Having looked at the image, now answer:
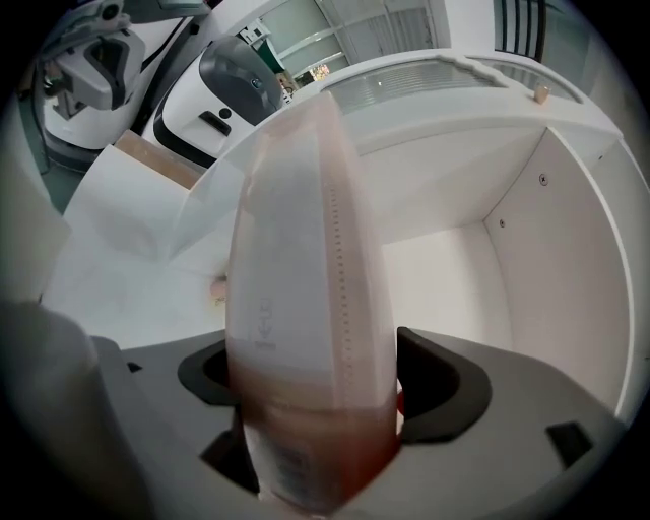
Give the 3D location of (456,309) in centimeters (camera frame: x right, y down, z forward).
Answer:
(23.9, 9.5, 22.5)

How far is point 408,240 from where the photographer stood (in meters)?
0.301

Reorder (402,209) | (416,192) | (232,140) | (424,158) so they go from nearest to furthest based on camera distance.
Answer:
1. (424,158)
2. (416,192)
3. (402,209)
4. (232,140)

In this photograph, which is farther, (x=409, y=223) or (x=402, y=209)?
(x=409, y=223)

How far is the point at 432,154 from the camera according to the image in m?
0.115

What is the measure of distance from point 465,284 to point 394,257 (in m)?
0.151

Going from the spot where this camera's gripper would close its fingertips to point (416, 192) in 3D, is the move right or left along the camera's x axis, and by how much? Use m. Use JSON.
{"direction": "right", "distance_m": 0.120}

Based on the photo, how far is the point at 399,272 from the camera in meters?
0.294

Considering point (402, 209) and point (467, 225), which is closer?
point (402, 209)

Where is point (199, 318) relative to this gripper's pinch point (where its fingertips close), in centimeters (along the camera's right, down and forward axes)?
(-41.8, 15.0, 30.4)

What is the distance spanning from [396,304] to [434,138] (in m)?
0.272

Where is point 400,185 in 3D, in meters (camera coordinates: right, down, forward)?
(0.085, -0.083, 0.157)

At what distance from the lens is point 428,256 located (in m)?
0.275

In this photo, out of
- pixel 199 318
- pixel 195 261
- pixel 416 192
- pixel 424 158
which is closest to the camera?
pixel 424 158

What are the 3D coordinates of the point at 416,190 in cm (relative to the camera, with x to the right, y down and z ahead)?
(11.1, -8.3, 16.4)

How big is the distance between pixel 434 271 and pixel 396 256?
0.081 m

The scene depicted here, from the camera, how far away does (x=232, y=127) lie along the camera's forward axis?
0.502 metres

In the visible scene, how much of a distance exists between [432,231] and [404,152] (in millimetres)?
212

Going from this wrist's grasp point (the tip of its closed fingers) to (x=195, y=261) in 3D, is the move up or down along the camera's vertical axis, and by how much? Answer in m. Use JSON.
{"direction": "up", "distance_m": 0.043}

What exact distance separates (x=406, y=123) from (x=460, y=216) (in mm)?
222

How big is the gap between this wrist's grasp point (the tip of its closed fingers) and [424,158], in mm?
182

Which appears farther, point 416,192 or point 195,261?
point 195,261

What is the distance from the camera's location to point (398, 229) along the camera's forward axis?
25.9cm

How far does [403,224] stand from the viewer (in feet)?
0.802

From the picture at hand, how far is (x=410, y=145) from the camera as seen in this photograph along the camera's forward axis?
109mm

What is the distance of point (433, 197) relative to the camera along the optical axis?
0.176 metres

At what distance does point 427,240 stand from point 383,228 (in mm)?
115
